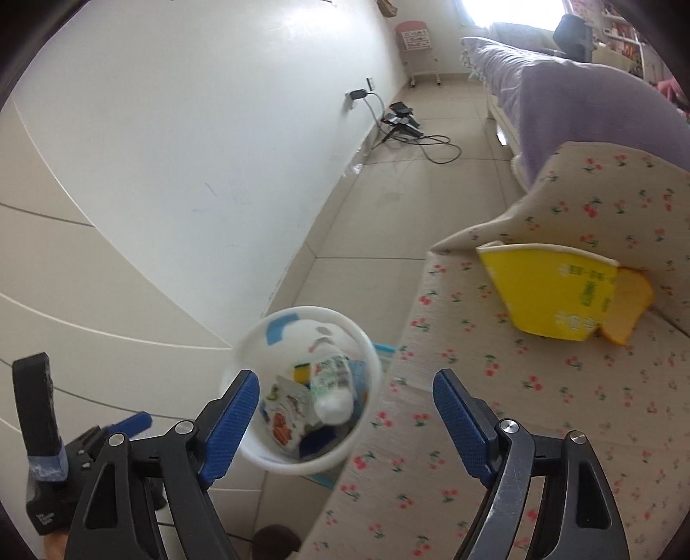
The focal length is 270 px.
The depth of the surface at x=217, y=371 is 39.8 centimetres.
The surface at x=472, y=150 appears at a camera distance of 93.8 centimetres.
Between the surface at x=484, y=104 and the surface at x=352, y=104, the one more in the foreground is the surface at x=352, y=104.
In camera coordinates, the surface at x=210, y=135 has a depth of 42.4 centimetres.
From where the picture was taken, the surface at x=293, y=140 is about 66.7 centimetres away.
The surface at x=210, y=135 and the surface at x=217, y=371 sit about 47.2 centimetres from each other.
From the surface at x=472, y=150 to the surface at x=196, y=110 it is 106.6 centimetres.
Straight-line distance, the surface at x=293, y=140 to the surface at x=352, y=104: 53.4 centimetres.
